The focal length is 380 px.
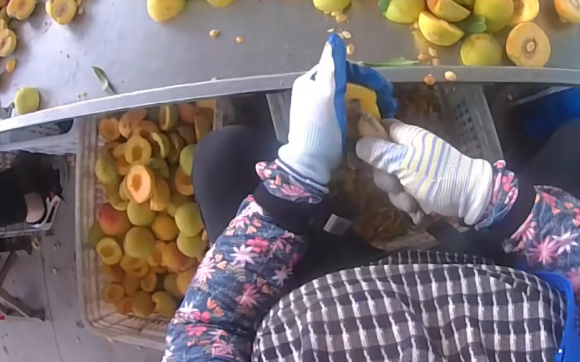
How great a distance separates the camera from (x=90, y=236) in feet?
2.480

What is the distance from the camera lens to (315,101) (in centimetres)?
35.2

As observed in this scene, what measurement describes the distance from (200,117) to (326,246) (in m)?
0.464

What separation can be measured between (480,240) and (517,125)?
48.6cm

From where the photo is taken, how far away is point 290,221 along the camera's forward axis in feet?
1.195

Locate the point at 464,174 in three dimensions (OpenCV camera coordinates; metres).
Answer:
(0.148, -0.006, 0.303)

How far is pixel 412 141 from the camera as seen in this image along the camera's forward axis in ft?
1.072

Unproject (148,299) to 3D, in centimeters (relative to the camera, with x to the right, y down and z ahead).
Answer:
(-33.7, 27.2, 82.1)

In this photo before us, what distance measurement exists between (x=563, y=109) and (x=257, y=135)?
570 mm

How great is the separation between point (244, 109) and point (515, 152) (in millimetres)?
665

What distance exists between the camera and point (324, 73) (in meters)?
0.347

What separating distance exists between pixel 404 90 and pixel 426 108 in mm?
73

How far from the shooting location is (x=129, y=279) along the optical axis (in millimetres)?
816

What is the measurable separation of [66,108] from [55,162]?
24.78 inches

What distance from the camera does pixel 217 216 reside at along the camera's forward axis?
1.551 feet

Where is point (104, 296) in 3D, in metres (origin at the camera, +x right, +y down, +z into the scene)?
(-0.437, 0.263, 0.786)

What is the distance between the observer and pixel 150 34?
0.576 metres

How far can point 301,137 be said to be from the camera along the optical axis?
0.363 m
